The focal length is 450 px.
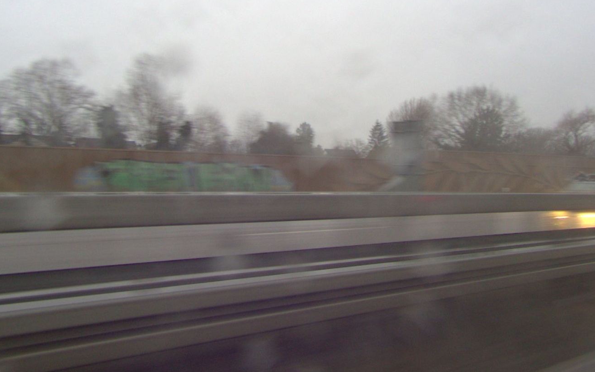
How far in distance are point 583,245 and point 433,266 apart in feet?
7.88

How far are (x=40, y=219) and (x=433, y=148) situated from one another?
204ft

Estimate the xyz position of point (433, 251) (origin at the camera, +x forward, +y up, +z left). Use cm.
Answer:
(452, -61, -131)

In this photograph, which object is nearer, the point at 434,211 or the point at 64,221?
the point at 64,221

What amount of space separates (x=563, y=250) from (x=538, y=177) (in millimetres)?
46890

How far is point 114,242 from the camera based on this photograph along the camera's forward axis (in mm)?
2374

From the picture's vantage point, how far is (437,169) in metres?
40.6

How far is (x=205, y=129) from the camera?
65307mm

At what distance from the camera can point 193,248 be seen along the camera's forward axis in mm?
2806

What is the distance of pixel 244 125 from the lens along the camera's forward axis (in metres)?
61.0

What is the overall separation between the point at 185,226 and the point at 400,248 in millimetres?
2669

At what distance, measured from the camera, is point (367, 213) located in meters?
3.54

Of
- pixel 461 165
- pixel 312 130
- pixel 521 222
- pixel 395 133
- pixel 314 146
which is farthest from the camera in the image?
pixel 312 130

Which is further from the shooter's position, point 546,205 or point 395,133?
point 395,133

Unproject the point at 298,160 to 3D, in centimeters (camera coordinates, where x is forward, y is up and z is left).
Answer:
(3376, 184, 1)

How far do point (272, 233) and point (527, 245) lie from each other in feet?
11.0

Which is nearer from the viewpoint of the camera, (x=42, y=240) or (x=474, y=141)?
(x=42, y=240)

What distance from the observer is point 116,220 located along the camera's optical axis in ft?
7.93

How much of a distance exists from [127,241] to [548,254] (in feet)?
13.4

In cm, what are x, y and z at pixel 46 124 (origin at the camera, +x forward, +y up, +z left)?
(5353, 739, 3156)

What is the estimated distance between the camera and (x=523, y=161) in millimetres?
45206

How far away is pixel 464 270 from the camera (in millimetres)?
3969

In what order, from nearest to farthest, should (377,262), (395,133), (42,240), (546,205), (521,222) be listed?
(42,240)
(377,262)
(546,205)
(521,222)
(395,133)
